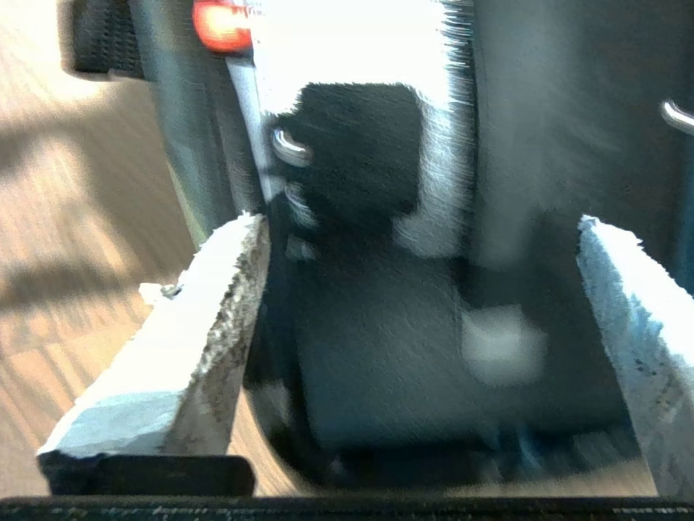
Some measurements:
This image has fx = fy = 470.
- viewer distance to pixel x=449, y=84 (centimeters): 18.1
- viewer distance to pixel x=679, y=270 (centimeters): 20.5
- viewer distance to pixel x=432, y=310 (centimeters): 20.8
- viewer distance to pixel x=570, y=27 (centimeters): 17.4
